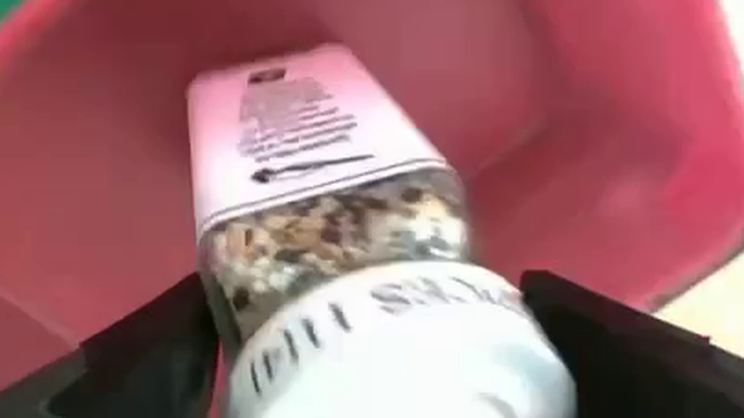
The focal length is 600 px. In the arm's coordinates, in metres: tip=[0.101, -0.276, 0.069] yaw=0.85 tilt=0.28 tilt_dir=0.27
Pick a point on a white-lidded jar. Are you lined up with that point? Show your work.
White-lidded jar: pixel (358, 321)
Where the gripper would land: (377, 299)
Gap right in the image ~ -0.013 m
Gap up in the image ~ 0.022 m, after correcting for the viewing angle (in raw pixels, the point is below the landing spot)
Image right, in the arm's axes = (cos(yaw), sin(yaw)) = (cos(0.85), sin(0.85)) = (0.660, 0.751)
Image up, in the arm's axes = (-sin(yaw), cos(yaw)) = (-0.751, 0.660)
Move = gap right * image right + gap up * image up = -0.013 * (0.660, 0.751) + 0.022 * (-0.751, 0.660) = (-0.025, 0.005) m
Goal = tip + move = (0.101, -0.276) + (-0.025, 0.005) = (0.076, -0.271) m
Length of the move = sqrt((-0.025)**2 + 0.005**2) = 0.025 m
Lined up (within 0.02 m)? 0.025 >= 0.02, so no
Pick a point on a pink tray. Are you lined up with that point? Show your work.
Pink tray: pixel (589, 66)
Where the gripper would land: (377, 299)
Gap right in the image ~ 0.074 m
Gap up in the image ~ 0.023 m
Image right, in the arm's axes = (cos(yaw), sin(yaw)) = (cos(0.85), sin(0.85)) = (0.660, 0.751)
Image up, in the arm's axes = (-sin(yaw), cos(yaw)) = (-0.751, 0.660)
Move = gap right * image right + gap up * image up = 0.074 * (0.660, 0.751) + 0.023 * (-0.751, 0.660) = (0.032, 0.071) m
Goal = tip + move = (0.101, -0.276) + (0.032, 0.071) = (0.133, -0.205) m
Length of the move = sqrt(0.032**2 + 0.071**2) = 0.078 m
Lined up (within 0.02 m)? 0.078 >= 0.02, so no
